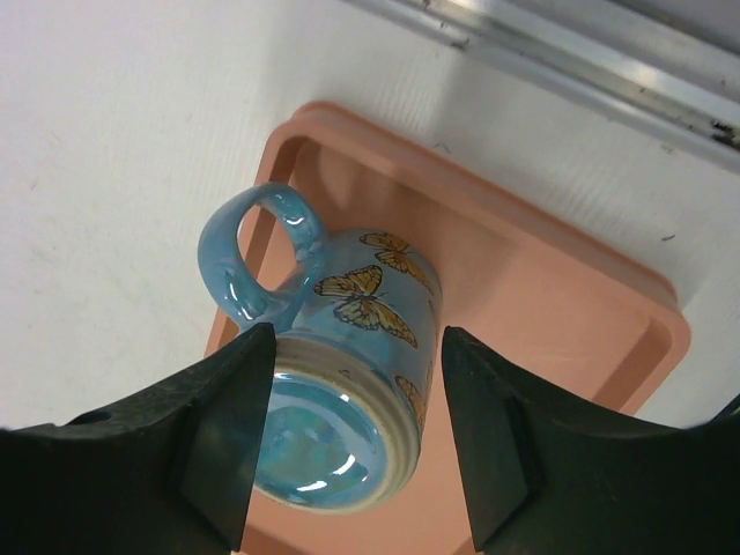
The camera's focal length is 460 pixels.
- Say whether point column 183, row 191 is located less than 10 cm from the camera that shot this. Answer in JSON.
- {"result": false}
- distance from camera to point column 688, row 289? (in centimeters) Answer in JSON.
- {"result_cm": 23.5}
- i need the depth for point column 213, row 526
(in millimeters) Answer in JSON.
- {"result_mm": 90}
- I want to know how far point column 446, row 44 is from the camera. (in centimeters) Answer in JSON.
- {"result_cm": 21.7}
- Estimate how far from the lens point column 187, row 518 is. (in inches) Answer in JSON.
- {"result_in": 3.0}
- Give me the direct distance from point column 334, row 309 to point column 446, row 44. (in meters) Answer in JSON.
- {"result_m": 0.141}
